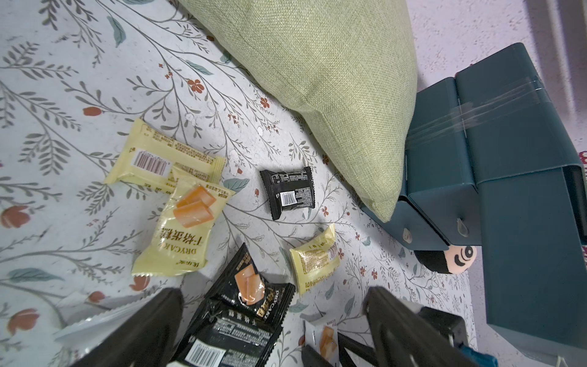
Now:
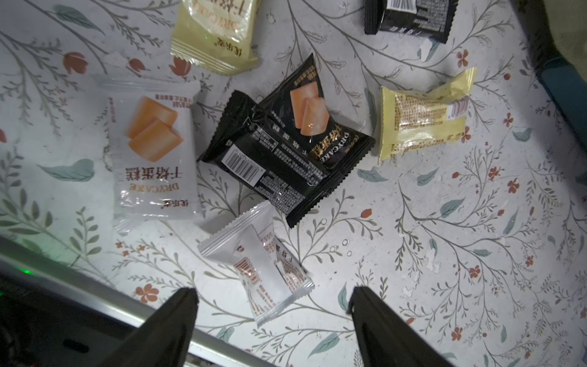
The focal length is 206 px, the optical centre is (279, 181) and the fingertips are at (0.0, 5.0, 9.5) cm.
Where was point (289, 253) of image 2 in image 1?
out of view
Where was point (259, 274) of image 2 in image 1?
out of view
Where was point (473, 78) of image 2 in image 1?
[334, 228]
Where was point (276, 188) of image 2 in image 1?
[235, 361]
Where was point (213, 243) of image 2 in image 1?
out of view
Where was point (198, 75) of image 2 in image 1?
[157, 283]
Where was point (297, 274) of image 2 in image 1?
out of view
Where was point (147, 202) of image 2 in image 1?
out of view
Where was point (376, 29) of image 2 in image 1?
[279, 216]
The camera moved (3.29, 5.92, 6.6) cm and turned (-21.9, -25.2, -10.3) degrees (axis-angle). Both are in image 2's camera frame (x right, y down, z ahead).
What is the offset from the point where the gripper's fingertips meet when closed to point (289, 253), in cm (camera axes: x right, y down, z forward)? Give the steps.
Match in image 1: out of view, so can't triangulate
Estimated depth ≈ 16.6 cm
Right of the camera ≈ 0.8 cm
Down from the camera ≈ 5.4 cm
Offset = (right, down, depth) - fingertips = (0.8, 5.4, 16.6) - (0.0, 5.0, 9.5) = (0.8, 0.4, 7.1) cm
Would the fingertips close on that exact spot? no
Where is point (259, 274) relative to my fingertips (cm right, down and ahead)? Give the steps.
Match in image 1: out of view, so can't triangulate
Estimated depth ≈ 15.5 cm
Right of the camera ≈ -1.5 cm
Down from the camera ≈ 6.5 cm
Offset = (right, down, depth) - fingertips = (-1.5, 6.5, 15.5) - (0.0, 5.0, 9.5) = (-1.5, 1.5, 6.0) cm
Would the fingertips close on that exact spot? no
